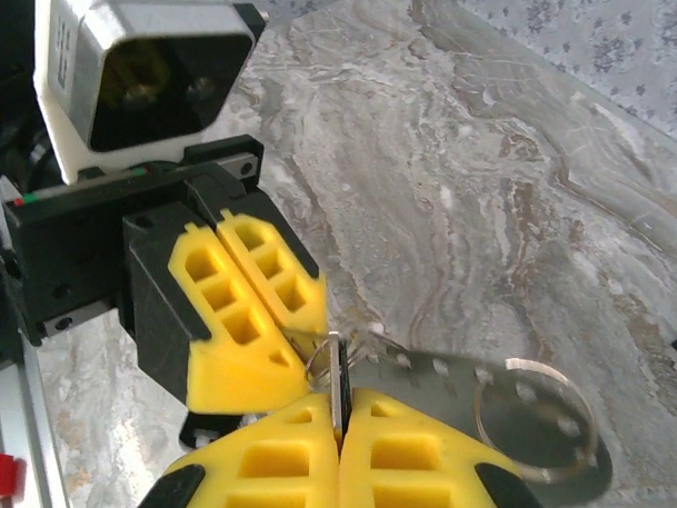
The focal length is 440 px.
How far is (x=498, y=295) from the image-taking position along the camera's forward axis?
0.420 metres

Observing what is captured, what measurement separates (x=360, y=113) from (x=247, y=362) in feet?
1.650

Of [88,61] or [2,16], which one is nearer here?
[88,61]

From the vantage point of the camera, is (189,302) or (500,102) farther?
(500,102)

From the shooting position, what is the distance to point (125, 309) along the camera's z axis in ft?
0.542

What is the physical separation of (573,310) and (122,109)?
1.360ft

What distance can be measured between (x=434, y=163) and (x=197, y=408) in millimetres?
444

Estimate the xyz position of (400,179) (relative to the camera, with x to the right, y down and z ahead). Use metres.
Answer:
(0.073, -0.087, 0.508)

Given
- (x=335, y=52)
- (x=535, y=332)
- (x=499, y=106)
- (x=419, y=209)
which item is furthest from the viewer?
(x=335, y=52)

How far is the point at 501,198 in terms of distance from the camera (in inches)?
18.99

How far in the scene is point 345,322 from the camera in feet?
1.364

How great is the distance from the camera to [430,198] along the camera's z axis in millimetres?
489

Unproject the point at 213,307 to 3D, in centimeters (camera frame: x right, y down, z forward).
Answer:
(-3.8, 1.6, 13.2)

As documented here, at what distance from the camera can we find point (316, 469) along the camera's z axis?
0.206 ft

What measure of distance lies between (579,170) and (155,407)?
1.674 ft

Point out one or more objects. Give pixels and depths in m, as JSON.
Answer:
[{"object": "thin flat metal strip", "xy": [336, 385], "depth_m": 0.084}]

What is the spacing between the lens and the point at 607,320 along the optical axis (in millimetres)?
398

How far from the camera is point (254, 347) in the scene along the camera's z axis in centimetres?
12.7
